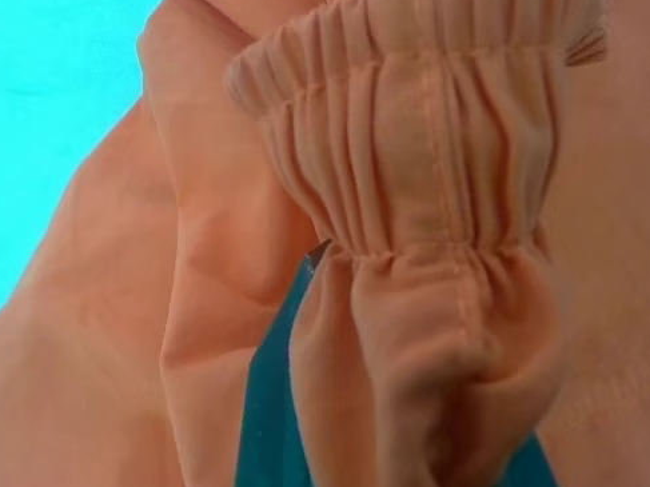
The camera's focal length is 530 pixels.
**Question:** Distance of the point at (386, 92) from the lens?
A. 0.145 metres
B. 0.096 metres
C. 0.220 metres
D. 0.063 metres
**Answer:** D

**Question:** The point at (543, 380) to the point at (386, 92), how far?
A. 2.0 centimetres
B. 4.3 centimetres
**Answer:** B

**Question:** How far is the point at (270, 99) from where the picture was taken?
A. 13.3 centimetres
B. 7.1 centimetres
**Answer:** B

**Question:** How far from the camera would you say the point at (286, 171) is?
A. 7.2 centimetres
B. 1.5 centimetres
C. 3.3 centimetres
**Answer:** A

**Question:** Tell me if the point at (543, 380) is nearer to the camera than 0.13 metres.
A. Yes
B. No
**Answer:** A

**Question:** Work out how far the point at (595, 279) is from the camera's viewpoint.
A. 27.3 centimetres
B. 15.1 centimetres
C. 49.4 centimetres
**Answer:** B

